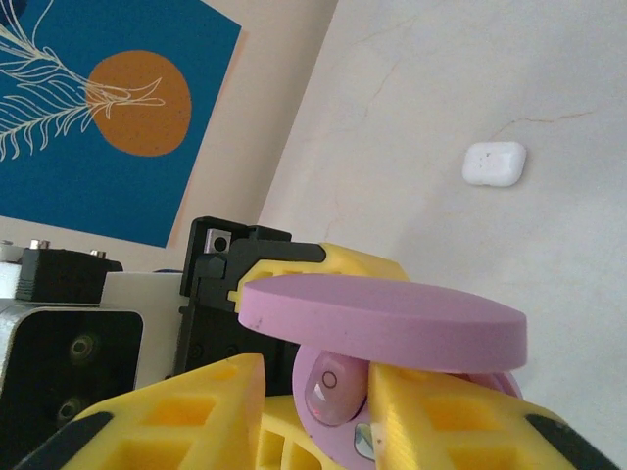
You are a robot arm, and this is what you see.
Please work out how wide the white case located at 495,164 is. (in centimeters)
5.7 centimeters
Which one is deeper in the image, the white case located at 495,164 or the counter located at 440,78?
the counter
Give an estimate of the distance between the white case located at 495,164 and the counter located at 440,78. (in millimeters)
160 millimeters
